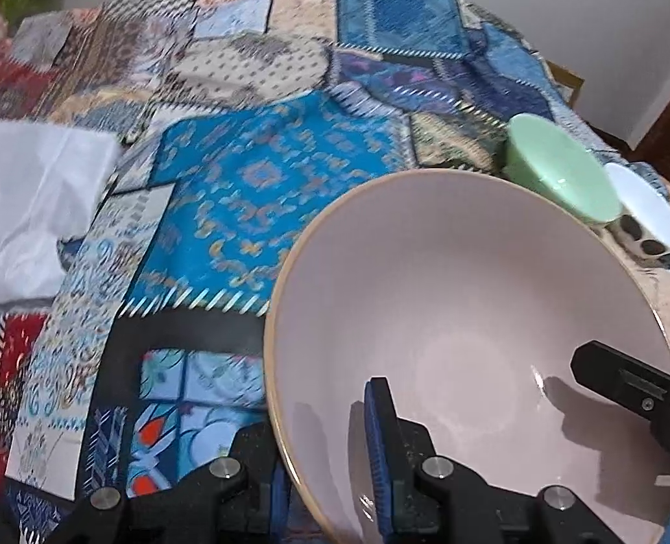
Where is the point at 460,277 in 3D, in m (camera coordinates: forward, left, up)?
(0.159, -0.052, -0.002)

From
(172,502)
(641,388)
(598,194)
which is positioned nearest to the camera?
(172,502)

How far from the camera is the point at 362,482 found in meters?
0.107

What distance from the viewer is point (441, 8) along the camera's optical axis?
67.3 cm

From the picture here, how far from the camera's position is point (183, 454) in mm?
177

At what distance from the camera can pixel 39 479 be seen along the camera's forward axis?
18.1 centimetres

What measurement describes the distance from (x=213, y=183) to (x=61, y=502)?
0.245 metres

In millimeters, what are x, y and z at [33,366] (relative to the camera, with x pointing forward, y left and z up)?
(245, 241, -72)

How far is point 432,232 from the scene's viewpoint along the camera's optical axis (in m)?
0.150

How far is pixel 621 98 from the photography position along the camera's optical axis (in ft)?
5.533

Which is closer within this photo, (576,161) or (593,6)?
(576,161)

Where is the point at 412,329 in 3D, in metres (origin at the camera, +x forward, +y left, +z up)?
(0.153, -0.030, -0.022)

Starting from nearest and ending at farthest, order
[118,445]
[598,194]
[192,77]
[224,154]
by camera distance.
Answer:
1. [118,445]
2. [224,154]
3. [598,194]
4. [192,77]

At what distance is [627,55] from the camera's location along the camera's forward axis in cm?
144.2

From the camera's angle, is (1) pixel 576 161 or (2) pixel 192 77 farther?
(2) pixel 192 77

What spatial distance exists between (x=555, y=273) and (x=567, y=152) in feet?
1.043

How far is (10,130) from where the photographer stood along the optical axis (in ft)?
1.325

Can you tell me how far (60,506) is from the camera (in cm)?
16.2

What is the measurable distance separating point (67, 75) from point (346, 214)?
80.6cm

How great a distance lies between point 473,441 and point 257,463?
0.096 meters

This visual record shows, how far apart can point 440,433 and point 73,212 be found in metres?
0.474

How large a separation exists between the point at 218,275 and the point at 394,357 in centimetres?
13.7

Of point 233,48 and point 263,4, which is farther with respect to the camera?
point 263,4
